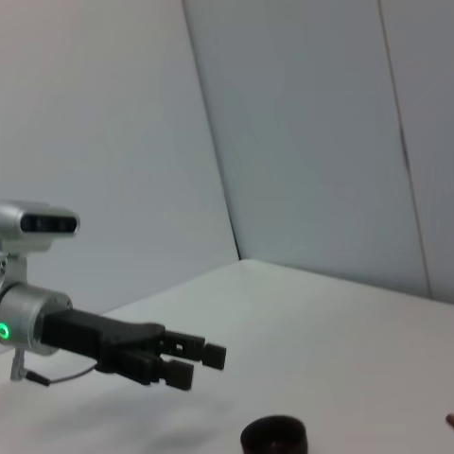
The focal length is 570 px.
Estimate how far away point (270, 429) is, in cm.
45.1
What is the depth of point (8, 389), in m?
0.727
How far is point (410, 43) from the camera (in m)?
0.592
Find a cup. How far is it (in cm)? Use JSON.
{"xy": [272, 436], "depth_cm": 44.9}
